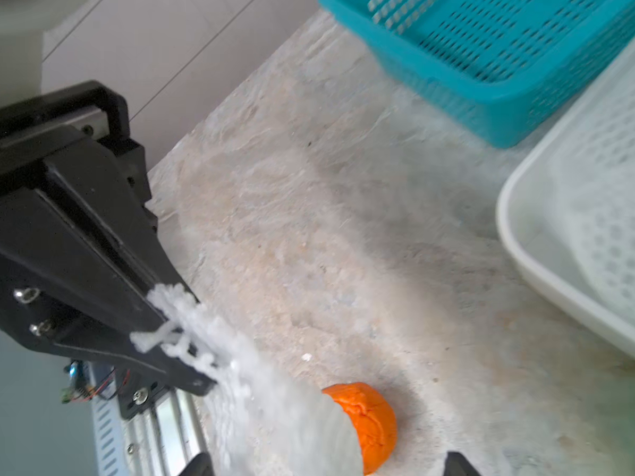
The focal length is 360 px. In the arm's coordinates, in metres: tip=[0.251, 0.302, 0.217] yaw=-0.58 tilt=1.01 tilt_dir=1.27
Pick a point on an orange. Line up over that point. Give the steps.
Orange: at (372, 416)
Where the gripper would land: (344, 469)
Error right in the picture ~ -0.032 m (as if seen from straight overhead; perspective puts the point's pixel right of the landing spot)
Error up in the picture ~ 0.030 m
Picture right, in the arm's axes = (cos(yaw), sin(yaw)) = (cos(-0.58), sin(-0.58)) = (0.836, -0.548)
Picture up, in the arm's axes = (-sin(yaw), cos(yaw)) = (0.548, 0.836)
Move = error right * picture right + error up * picture up = -0.032 * (0.836, -0.548) + 0.030 * (0.548, 0.836) = (-0.010, 0.043) m
Target = tip + move = (0.251, 0.302) + (-0.010, 0.043) = (0.241, 0.345) m
Length of the move = sqrt((-0.010)**2 + 0.043**2) = 0.044 m
Lined up to begin with (within 0.02 m)? 0.044 >= 0.02, so no
